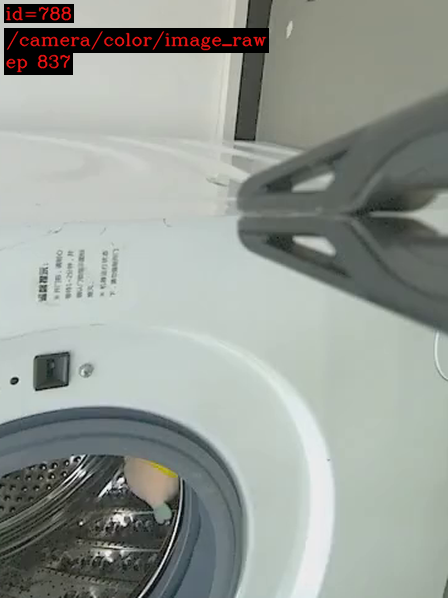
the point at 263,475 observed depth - 51.8 cm
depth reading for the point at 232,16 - 87.6 cm
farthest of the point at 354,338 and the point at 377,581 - the point at 377,581
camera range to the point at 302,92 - 87.3 cm
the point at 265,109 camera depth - 95.6 cm
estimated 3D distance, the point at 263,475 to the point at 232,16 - 67.7 cm
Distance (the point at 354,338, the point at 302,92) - 51.3 cm
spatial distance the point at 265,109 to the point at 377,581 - 67.5 cm
